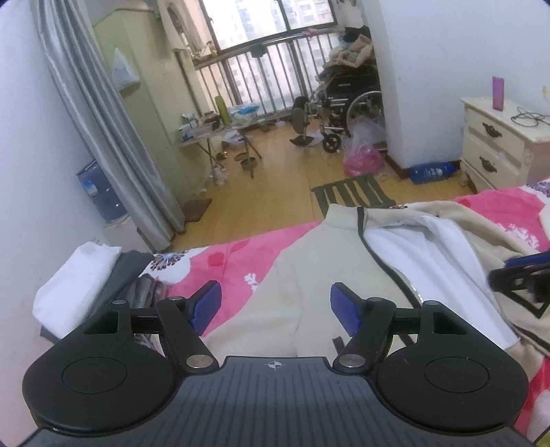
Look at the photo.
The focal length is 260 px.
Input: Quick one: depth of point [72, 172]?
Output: 1046 mm or so.
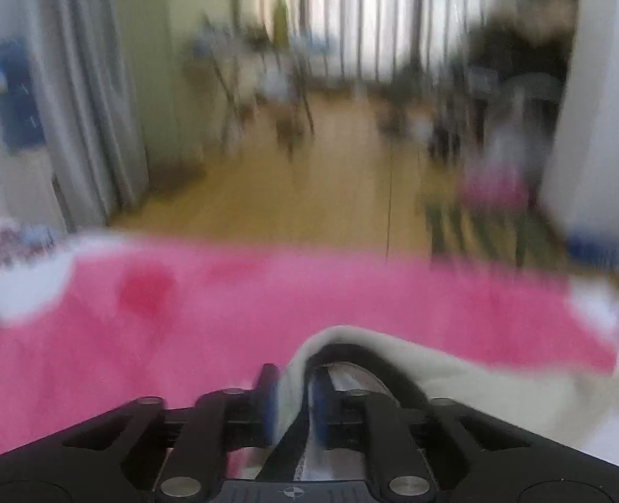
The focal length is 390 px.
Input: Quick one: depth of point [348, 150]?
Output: 1638 mm or so.
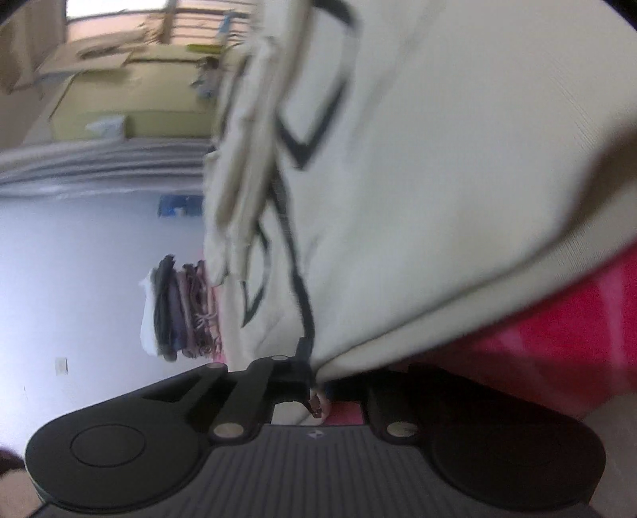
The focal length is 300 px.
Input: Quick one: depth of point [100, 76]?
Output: 1289 mm or so.
